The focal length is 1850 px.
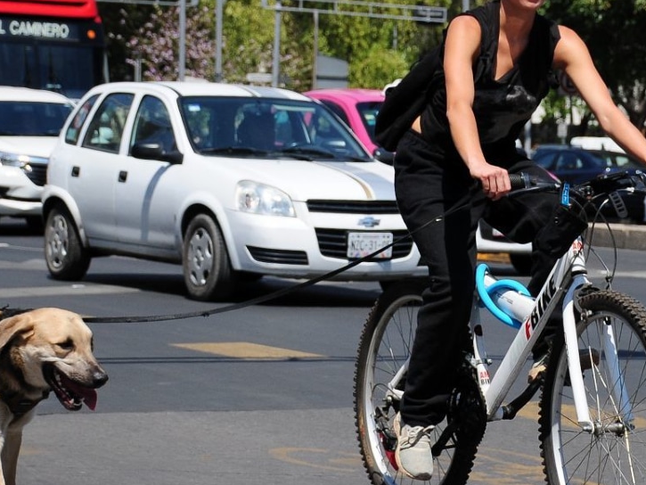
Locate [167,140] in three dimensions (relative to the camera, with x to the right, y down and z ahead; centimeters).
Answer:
(-126, -83, 1502)

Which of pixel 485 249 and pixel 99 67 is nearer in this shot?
pixel 485 249

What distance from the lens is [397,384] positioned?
6.31m

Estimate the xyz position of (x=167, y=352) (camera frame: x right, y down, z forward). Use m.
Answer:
(-0.92, 0.65, 10.93)

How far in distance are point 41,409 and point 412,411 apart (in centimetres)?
311

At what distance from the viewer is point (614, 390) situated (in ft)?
17.7

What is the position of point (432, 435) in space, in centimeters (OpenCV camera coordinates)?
(36, 64, 619)

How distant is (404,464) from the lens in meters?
6.02

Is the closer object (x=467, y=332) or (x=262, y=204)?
(x=467, y=332)

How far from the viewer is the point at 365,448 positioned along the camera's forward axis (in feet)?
21.5

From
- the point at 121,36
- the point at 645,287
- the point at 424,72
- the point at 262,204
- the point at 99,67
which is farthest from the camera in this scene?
the point at 121,36

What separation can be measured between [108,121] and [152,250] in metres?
1.51

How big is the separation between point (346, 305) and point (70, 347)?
914 centimetres

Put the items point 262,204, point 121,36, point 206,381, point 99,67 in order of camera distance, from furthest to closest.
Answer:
point 121,36, point 99,67, point 262,204, point 206,381

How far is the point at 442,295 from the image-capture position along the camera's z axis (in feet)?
19.2

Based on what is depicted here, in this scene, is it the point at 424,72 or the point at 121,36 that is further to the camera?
the point at 121,36

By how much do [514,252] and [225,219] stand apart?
4.03 meters

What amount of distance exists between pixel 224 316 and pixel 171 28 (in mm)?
62670

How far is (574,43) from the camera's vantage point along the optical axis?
588 cm

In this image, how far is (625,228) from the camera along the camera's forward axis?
24.9m

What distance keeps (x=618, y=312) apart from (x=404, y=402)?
0.97 metres

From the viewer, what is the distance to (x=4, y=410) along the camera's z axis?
5367 mm

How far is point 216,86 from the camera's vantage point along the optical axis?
15.6 metres
